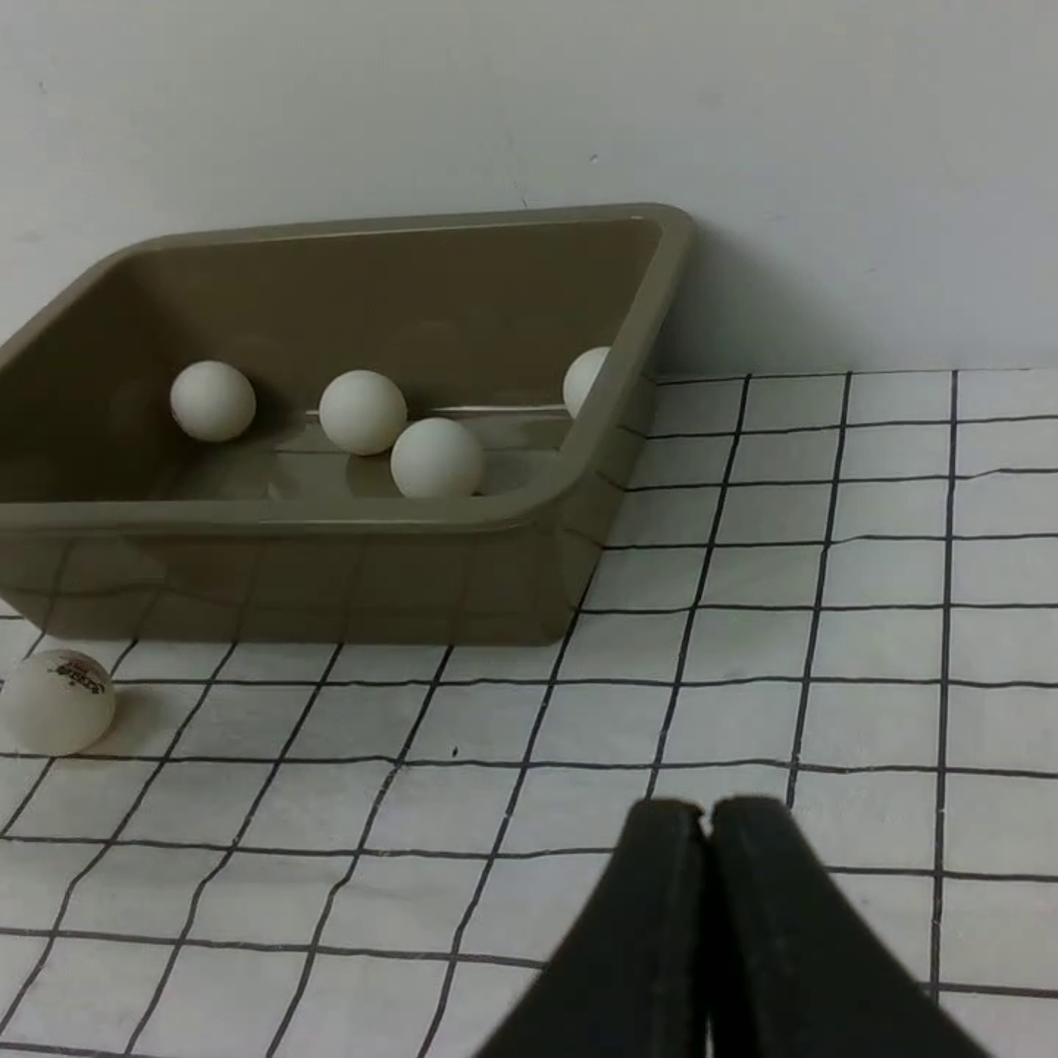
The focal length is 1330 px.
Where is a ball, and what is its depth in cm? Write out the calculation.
Position in the image: (213, 394)
Edge pixels: (182, 372), (241, 431)
Span in pixels = √((241 - 182)² + (431 - 372)²) = 83 px
Actual span ≈ 3.9 cm
Distance = focal length × actual span / span in pixels = 1330 × 3.9 / 83 = 62.5 cm
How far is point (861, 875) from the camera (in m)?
0.40
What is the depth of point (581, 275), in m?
0.60
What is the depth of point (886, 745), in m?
0.44
